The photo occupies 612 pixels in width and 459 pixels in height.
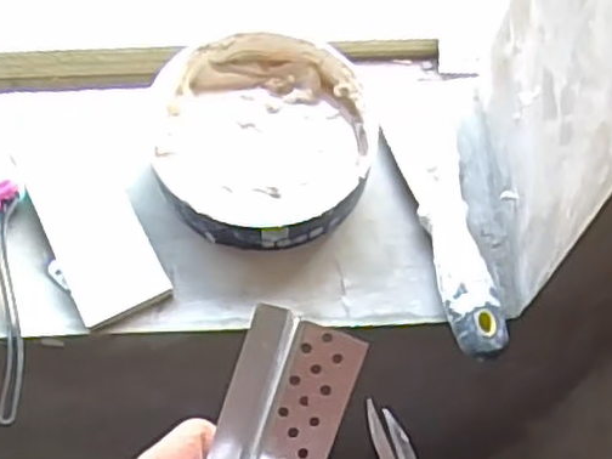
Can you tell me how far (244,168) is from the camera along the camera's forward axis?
0.52 meters

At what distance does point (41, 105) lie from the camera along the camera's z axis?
545 millimetres

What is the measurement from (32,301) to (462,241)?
269 mm

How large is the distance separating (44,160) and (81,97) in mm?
54

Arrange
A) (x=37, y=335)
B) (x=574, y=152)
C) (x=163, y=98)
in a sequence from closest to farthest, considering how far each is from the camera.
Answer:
(x=574, y=152)
(x=37, y=335)
(x=163, y=98)

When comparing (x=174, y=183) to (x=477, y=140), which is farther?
(x=477, y=140)

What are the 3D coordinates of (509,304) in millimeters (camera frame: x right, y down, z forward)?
(127, 47, 513)

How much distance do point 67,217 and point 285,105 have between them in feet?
0.55

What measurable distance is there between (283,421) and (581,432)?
0.44 m

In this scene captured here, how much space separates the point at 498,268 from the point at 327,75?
0.18 m

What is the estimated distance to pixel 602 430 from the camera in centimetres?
59.2

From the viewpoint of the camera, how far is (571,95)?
41.8 centimetres

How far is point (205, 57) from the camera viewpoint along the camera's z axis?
55.8 centimetres

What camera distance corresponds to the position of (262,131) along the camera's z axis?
54.8 centimetres

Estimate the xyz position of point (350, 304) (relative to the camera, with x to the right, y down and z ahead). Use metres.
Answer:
(0.027, 0.046, 0.507)

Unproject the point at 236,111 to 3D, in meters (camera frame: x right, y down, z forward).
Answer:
(-0.048, -0.082, 0.562)

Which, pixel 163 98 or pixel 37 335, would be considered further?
pixel 163 98

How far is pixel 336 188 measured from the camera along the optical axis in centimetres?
50.4

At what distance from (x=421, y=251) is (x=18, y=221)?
0.857ft

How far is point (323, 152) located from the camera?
538 mm

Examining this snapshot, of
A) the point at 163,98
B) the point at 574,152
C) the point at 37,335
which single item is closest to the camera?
the point at 574,152

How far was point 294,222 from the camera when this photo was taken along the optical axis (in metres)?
0.49

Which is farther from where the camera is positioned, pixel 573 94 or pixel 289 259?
pixel 289 259
